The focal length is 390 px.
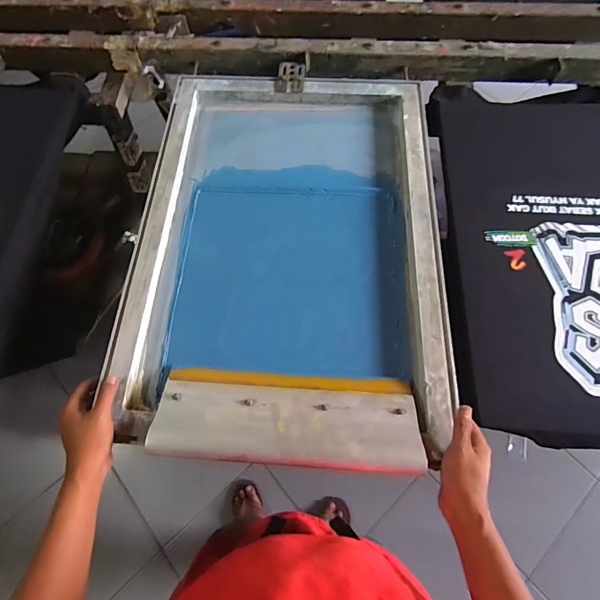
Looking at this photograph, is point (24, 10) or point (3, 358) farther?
point (24, 10)

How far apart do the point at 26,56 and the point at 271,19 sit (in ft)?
1.720

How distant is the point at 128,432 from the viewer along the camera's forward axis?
49.7cm

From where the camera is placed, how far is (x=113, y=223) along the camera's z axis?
4.280 feet

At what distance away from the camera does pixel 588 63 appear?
747 millimetres

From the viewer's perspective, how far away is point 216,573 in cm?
43.5

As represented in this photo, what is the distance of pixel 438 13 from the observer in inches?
31.49

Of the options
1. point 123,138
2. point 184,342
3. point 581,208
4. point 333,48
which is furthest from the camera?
point 123,138

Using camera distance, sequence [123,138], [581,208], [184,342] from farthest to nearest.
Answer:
[123,138], [581,208], [184,342]

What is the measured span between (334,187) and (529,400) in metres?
0.437

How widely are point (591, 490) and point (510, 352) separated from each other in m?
1.184

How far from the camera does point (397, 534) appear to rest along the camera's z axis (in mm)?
1233

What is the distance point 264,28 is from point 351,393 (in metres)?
0.787

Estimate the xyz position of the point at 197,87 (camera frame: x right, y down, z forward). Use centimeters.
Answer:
(-20.0, -41.5, 72.4)

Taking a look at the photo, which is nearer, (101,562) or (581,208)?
(581,208)

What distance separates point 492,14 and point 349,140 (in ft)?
1.415

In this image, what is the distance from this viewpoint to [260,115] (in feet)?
2.436

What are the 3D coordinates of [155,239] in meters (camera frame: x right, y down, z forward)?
(-0.231, -0.097, 0.603)

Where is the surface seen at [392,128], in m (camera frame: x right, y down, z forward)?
(0.173, -0.323, 0.723)

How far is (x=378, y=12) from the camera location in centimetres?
80.0

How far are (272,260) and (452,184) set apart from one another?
34.8 centimetres

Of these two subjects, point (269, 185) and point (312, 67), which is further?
point (312, 67)

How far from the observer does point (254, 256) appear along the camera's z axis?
0.621 meters
